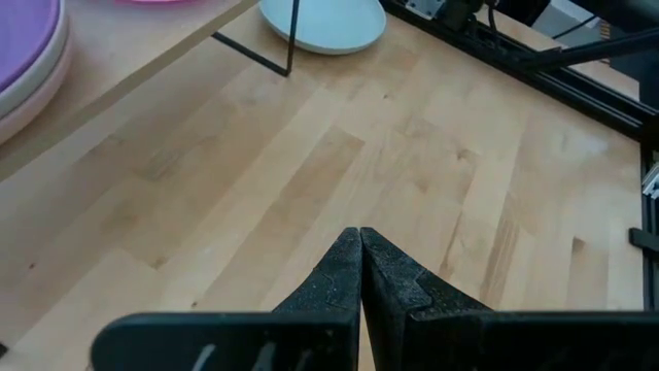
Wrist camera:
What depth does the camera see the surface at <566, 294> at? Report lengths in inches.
14
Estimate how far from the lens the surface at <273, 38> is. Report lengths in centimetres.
48
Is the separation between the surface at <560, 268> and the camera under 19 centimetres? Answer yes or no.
No
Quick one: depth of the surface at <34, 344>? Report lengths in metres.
0.25
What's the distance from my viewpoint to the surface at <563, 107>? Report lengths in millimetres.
539
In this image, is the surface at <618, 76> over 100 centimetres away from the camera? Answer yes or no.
No
